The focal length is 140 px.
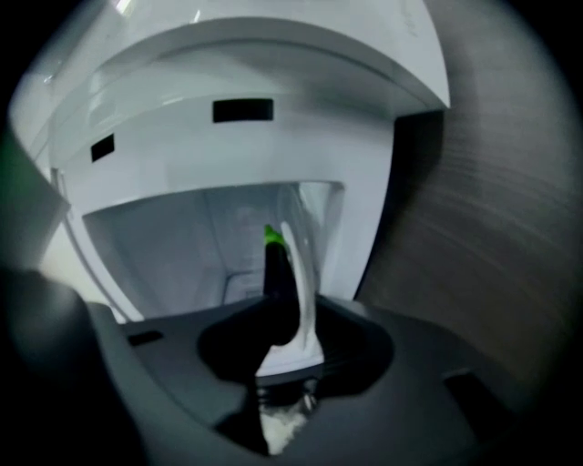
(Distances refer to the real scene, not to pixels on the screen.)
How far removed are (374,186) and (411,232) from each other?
0.137 feet

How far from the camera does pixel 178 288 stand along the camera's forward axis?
0.608 ft

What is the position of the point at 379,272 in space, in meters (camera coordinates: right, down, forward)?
(0.075, 0.038, 0.107)

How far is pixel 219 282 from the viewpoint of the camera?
313 millimetres

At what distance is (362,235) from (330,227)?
0.023m

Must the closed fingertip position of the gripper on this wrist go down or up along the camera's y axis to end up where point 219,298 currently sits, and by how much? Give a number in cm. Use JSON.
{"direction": "down", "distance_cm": 11.4}

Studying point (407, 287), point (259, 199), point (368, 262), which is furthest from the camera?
point (259, 199)

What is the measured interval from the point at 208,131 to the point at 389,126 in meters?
0.090

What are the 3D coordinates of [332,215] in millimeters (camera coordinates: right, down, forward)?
(24, -9, 84)

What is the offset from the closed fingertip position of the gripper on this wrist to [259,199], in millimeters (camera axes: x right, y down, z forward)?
(-73, -121, 196)

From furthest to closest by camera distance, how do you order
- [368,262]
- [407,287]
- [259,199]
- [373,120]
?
[259,199] > [368,262] > [407,287] > [373,120]

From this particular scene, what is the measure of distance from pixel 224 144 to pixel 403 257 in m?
0.125

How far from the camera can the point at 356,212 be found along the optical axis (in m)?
0.077

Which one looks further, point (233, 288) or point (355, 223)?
point (233, 288)

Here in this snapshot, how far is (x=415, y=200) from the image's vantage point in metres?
0.070

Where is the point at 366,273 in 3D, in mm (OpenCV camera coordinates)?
(72, 44, 124)

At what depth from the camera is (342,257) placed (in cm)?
9.2

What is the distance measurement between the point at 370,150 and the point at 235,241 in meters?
0.349

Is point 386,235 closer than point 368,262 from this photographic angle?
Yes

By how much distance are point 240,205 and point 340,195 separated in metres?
0.275

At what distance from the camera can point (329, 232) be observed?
0.090 metres

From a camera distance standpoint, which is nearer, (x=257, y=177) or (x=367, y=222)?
(x=257, y=177)

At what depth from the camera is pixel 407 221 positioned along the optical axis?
78 millimetres

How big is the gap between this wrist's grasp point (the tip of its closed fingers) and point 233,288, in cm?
30.4

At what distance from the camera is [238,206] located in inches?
11.81

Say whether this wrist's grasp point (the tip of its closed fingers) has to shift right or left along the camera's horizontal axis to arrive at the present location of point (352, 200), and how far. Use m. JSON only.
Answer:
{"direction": "right", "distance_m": 0.039}

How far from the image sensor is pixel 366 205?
7.7 cm
